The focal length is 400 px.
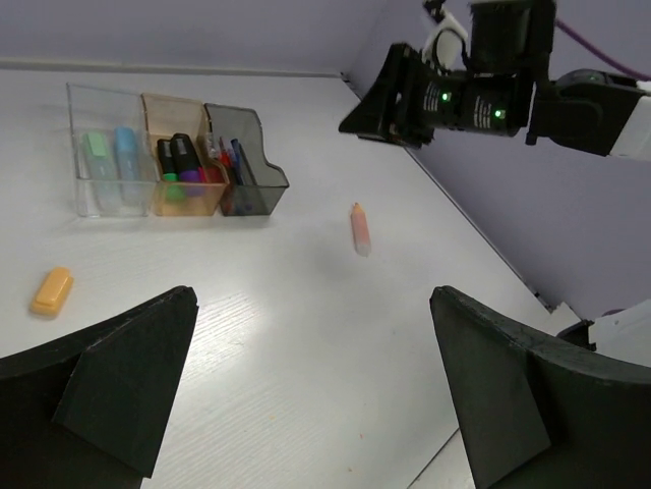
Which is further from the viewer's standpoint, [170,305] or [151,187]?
[151,187]

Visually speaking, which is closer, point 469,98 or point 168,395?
point 168,395

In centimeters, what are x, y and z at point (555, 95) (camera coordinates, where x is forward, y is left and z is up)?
(34.1, -19.7, 13.4)

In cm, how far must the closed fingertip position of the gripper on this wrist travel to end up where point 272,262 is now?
37.9

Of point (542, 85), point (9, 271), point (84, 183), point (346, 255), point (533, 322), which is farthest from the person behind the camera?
point (533, 322)

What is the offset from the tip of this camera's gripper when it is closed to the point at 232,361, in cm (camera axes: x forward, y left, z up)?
(27.1, 9.6, -10.1)

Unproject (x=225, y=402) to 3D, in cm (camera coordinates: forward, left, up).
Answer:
(39.2, 10.2, -15.1)

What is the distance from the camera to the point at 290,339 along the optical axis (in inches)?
18.38

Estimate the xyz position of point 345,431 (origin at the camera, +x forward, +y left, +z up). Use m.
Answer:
(0.431, -0.018, -0.197)

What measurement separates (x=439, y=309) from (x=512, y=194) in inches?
29.58

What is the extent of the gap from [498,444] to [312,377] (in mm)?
375

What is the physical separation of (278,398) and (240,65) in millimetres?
642

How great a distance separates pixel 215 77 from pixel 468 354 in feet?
2.389

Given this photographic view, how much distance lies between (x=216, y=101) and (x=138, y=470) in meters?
0.660

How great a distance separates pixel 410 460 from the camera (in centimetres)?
44.6

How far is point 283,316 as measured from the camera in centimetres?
48.2

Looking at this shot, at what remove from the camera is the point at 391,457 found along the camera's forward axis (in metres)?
0.437

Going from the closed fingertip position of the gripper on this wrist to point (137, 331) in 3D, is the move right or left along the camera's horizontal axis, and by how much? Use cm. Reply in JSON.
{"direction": "left", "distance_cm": 4.5}

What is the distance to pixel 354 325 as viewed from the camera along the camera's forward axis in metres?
0.523

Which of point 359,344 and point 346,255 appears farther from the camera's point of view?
point 346,255

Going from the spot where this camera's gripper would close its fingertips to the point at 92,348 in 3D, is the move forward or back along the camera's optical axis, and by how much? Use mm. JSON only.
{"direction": "back", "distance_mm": 62}

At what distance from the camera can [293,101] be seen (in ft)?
2.566

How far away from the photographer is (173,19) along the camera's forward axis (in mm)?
625

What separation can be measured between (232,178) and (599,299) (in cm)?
69.9

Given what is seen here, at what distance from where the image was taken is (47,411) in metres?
0.072

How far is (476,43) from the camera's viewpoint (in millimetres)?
353

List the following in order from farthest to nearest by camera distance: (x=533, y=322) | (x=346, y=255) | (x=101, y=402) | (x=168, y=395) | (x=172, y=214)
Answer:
(x=533, y=322) > (x=346, y=255) > (x=172, y=214) > (x=168, y=395) > (x=101, y=402)
